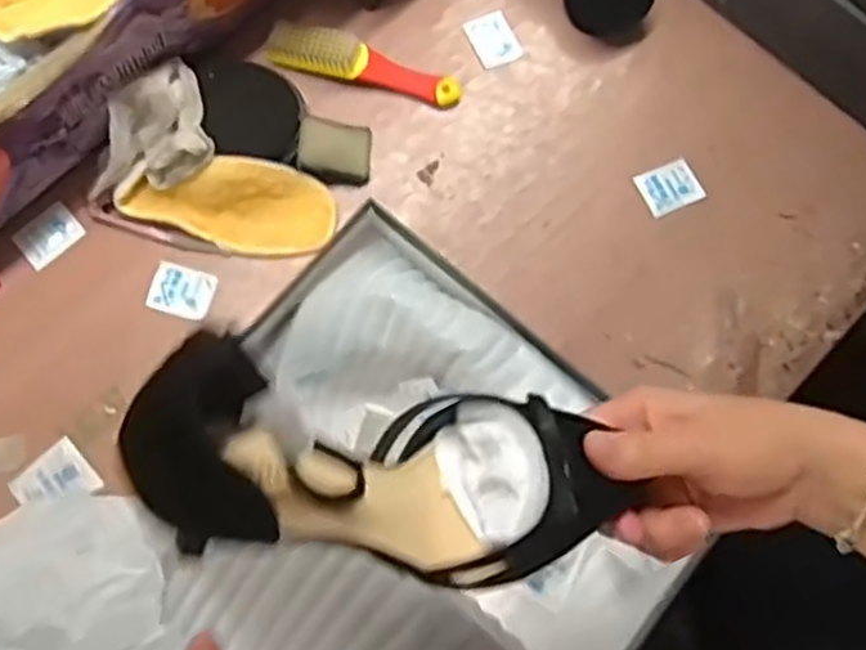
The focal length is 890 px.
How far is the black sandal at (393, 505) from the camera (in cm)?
36.0
